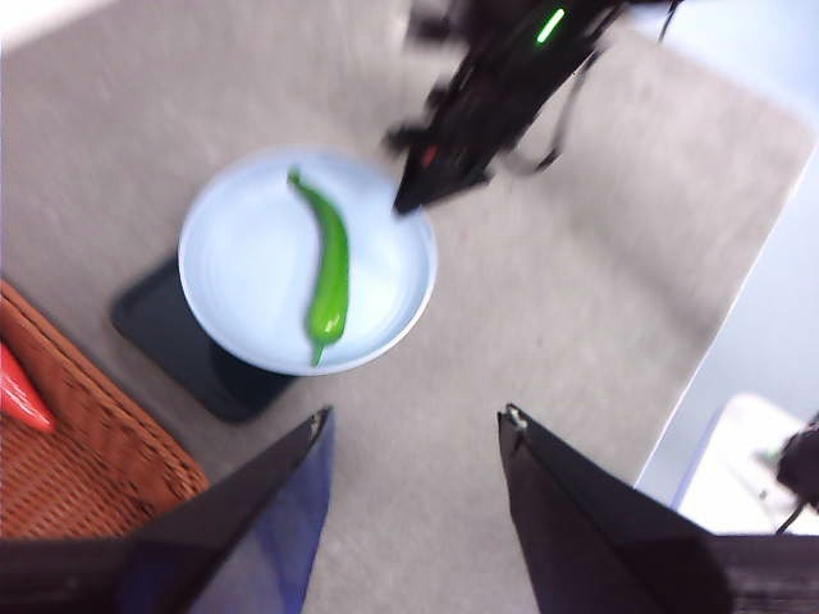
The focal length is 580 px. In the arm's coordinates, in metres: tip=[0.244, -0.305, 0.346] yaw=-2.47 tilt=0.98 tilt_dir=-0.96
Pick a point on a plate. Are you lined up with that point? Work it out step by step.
Plate: at (242, 244)
Going straight down, the gripper lands: below the picture
Offset right in the picture ~ -0.125 m
Offset up in the picture ~ 0.275 m
Picture right, in the arm's axes = (cos(yaw), sin(yaw)) = (cos(-2.47), sin(-2.47)) = (-0.783, -0.622)
Picture up, in the arm's axes = (-sin(yaw), cos(yaw)) = (0.622, -0.783)
Move = offset right * picture right + offset up * picture up = -0.125 * (-0.783, -0.622) + 0.275 * (0.622, -0.783) = (0.269, -0.138) m
Goal = tip + move = (0.244, -0.305) + (0.269, -0.138) = (0.513, -0.443) m
Distance to move = sqrt(0.269**2 + (-0.138)**2) = 0.302 m
Lined up (within 0.02 m)? 0.302 >= 0.02, so no
